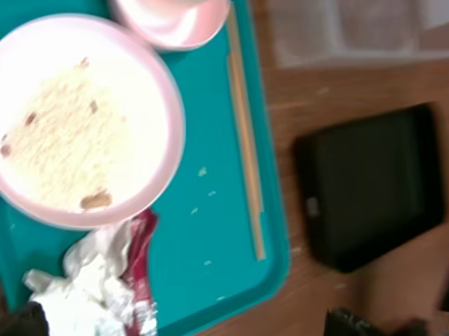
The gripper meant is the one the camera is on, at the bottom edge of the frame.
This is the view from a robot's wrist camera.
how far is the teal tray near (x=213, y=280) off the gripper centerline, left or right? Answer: 2.9 centimeters to the right
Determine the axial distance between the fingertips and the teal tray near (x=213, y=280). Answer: 25.8 centimeters
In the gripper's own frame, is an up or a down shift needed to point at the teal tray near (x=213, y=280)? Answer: down
